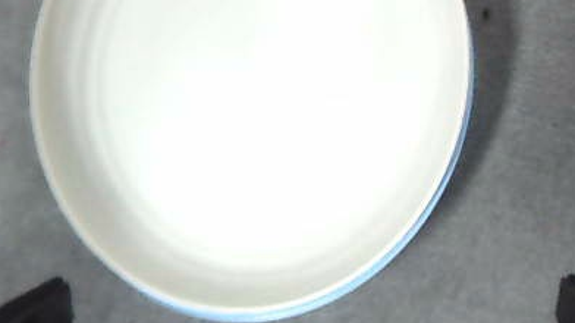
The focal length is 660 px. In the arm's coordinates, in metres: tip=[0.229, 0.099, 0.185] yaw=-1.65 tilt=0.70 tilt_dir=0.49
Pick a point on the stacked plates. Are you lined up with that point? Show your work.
Stacked plates: pixel (251, 69)
Going straight down, the gripper lands at: (477, 286)
Error right in the image ≈ -0.097 m
Error up in the image ≈ 0.098 m
Image right, in the arm's axes = (cos(yaw), sin(yaw)) = (cos(-1.65), sin(-1.65)) = (-0.079, -0.997)
Image up, in the arm's axes = (-sin(yaw), cos(yaw)) = (0.997, -0.079)
Move = error right × image right + error up × image up = -0.097 × (-0.079, -0.997) + 0.098 × (0.997, -0.079) = (0.105, 0.089) m
Goal = tip + move = (0.229, 0.099) + (0.105, 0.089) = (0.334, 0.188) m
Distance to move = √(0.105² + 0.089²) = 0.138 m
Lined up (within 0.02 m)? 0.138 ≥ 0.02, so no
